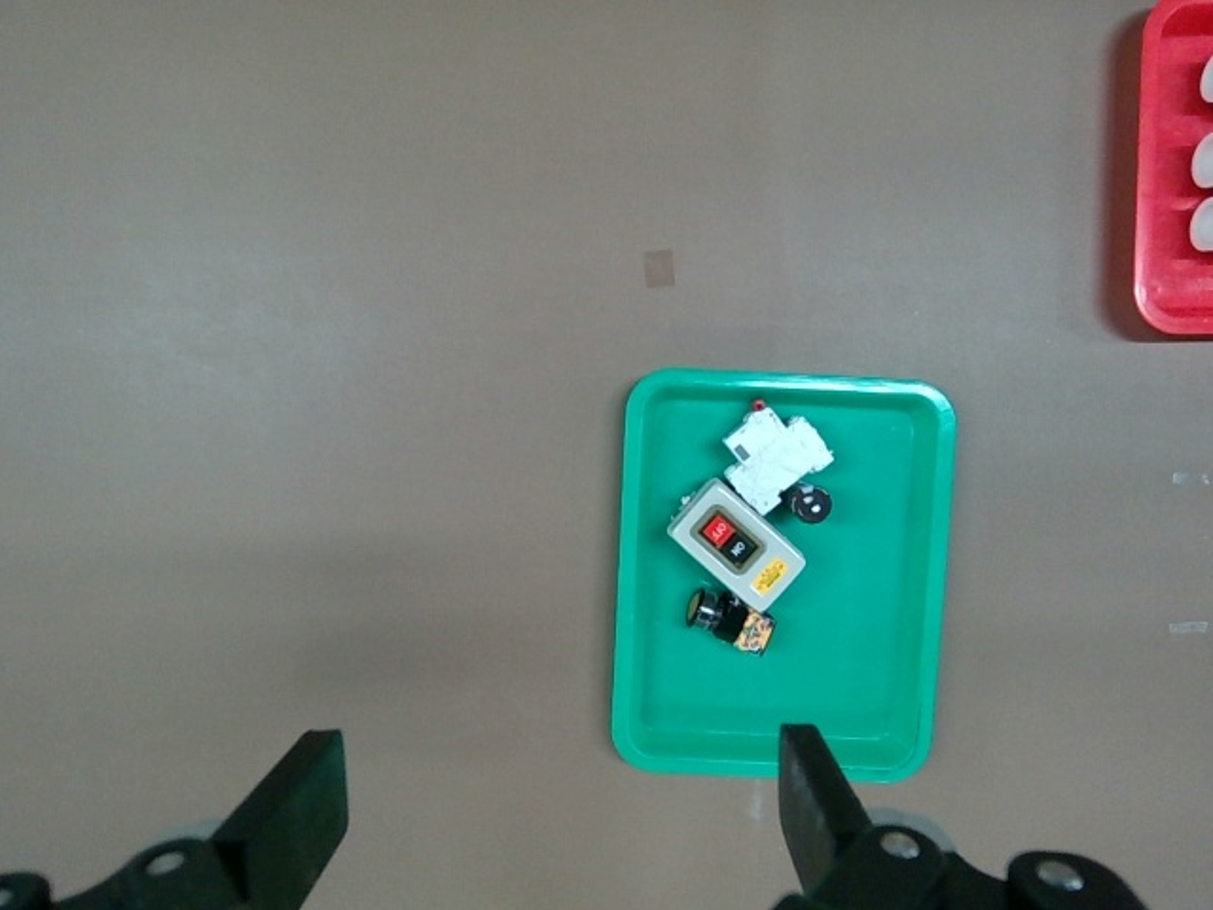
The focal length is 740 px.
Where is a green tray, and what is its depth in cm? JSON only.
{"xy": [848, 668], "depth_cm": 62.1}
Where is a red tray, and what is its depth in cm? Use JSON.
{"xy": [1172, 283], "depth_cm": 59.2}
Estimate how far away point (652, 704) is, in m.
0.627
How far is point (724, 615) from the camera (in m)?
0.589
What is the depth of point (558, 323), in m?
0.609
